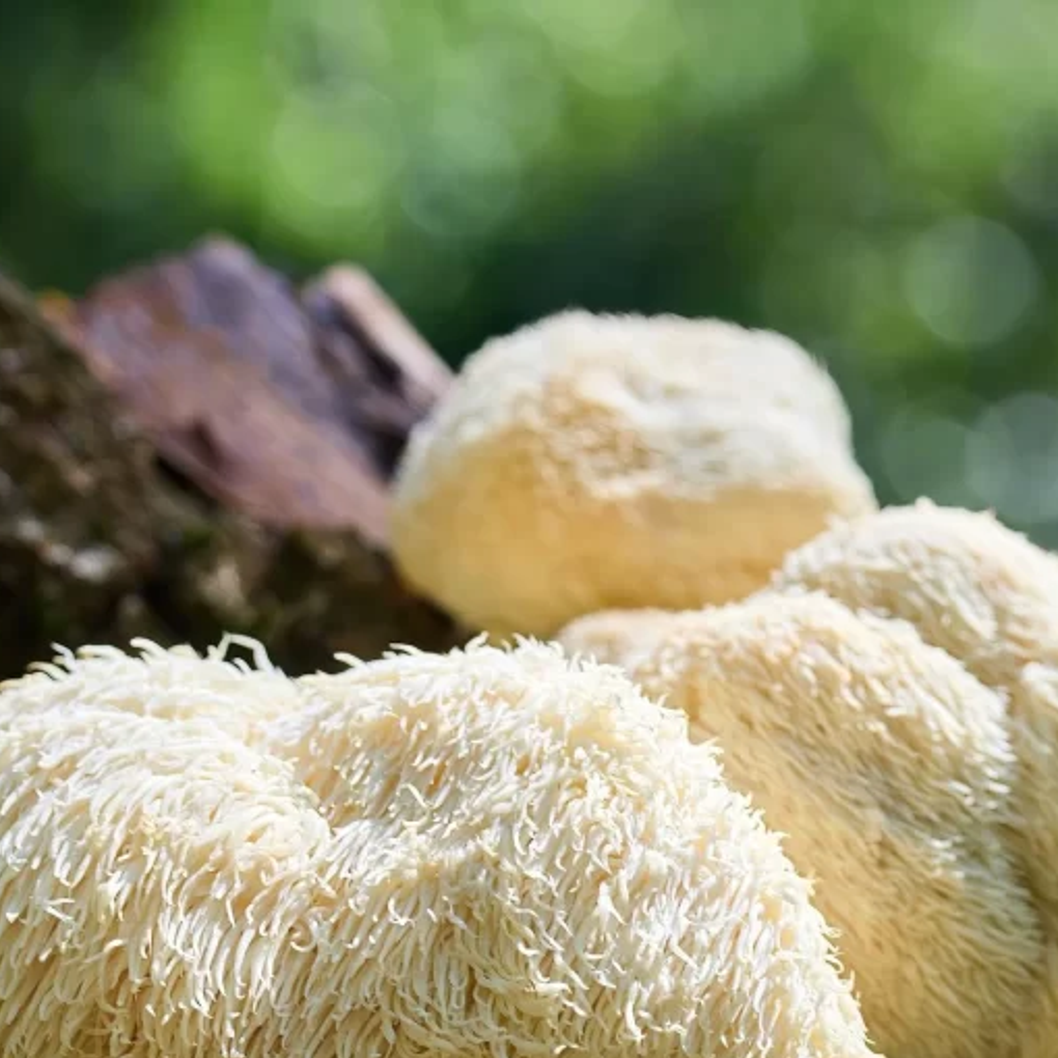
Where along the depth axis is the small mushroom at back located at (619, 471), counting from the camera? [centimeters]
That's 37.2 cm.

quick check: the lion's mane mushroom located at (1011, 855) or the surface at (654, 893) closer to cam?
The surface at (654, 893) is in front.

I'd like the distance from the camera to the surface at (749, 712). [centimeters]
Close to 31.4 cm.

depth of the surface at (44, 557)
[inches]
Its depth is about 16.8 in.

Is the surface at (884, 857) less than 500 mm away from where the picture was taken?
yes

